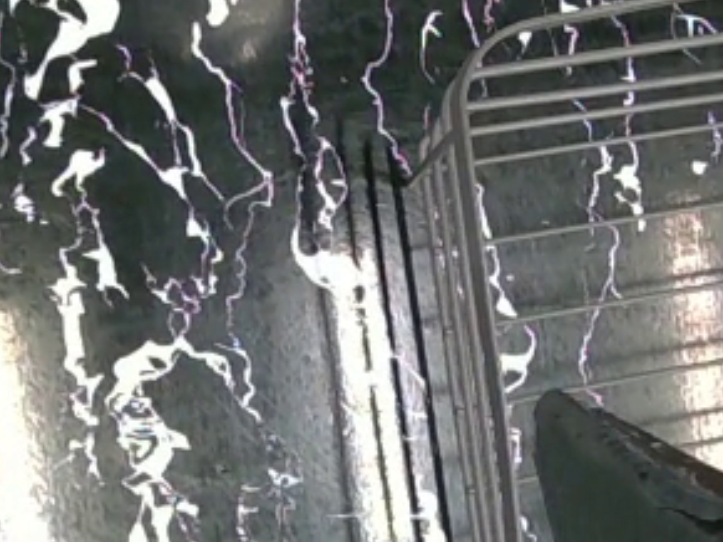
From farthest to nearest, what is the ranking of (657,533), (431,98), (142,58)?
(431,98) > (142,58) > (657,533)

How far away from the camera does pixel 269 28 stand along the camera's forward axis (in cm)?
37.1

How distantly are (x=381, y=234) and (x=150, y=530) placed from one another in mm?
144

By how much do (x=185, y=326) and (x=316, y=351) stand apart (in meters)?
0.052

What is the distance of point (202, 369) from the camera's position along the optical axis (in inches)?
14.43

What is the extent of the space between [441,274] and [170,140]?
11.7 cm

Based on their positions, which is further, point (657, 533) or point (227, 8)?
point (227, 8)

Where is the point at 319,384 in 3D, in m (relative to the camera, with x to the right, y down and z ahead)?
(-0.017, 0.044, 0.376)

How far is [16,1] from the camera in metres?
0.350

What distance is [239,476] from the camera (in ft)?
1.214

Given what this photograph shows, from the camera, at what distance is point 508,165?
0.392m

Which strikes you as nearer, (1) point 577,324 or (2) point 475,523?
(2) point 475,523

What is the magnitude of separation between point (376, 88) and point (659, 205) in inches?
4.96

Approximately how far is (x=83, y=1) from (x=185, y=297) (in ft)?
0.386

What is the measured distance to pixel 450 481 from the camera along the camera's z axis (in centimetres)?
38.9

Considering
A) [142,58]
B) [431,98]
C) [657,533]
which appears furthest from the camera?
[431,98]

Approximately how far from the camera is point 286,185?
14.68 inches

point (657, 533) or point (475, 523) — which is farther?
point (475, 523)

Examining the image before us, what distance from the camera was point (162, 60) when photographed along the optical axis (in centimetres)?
36.2

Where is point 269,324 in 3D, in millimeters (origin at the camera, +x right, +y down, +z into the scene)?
(-36, 21, 372)

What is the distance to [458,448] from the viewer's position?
0.389m

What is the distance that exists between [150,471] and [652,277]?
0.215 m

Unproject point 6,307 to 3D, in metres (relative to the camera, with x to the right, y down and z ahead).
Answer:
(-0.132, 0.013, 0.350)
